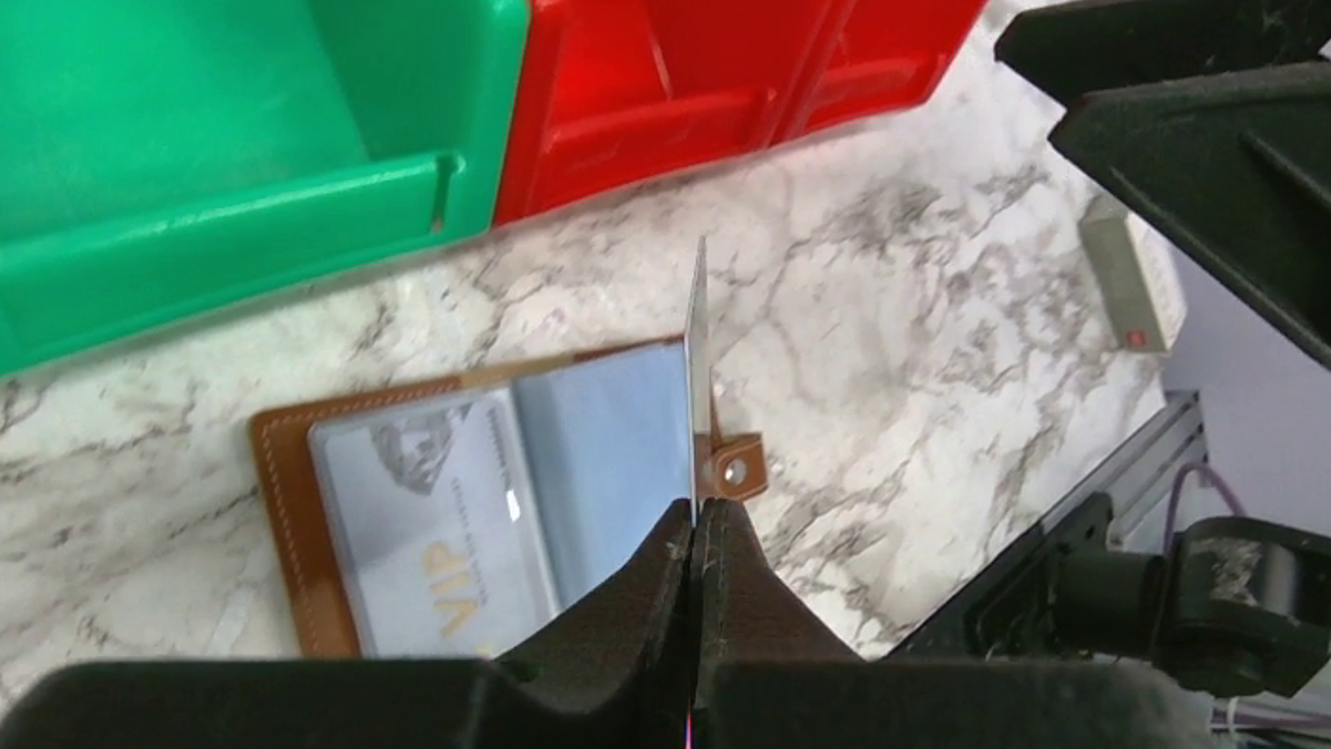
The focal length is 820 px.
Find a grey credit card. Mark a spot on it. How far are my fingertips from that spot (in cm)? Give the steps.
Where the fingertips would meet: pixel (701, 516), depth ≈ 14.9 cm
Grey credit card: pixel (418, 461), depth ≈ 23.0 cm
Ahead = object depth - fingertip depth = 23.0 - 14.9 = 8.1 cm
Right of the fingertips ≈ -8.3 cm
Down from the fingertips ≈ -0.5 cm
Total distance = √(ahead² + right² + down²) = √(8.1² + (-8.3)² + (-0.5)²) = 11.6 cm
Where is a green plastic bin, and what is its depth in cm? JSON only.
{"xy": [222, 110], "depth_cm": 20.3}
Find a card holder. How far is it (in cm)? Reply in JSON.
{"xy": [730, 469], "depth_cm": 30.1}
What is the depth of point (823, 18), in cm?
26.1
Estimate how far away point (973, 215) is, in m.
0.470
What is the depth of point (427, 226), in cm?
20.7
